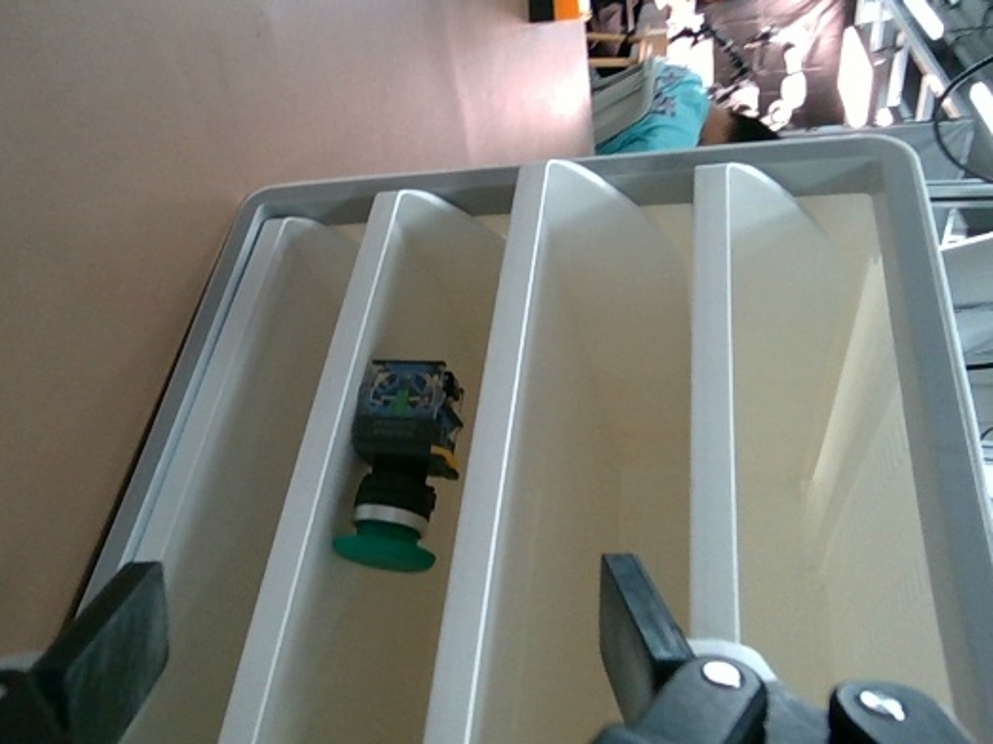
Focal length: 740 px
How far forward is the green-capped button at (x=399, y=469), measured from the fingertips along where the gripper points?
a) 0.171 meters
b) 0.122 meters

b) 0.122 meters

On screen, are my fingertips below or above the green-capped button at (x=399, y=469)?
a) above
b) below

b) below

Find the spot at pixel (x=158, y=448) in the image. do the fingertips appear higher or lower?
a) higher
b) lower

b) lower

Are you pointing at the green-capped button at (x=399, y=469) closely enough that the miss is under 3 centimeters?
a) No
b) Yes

b) Yes

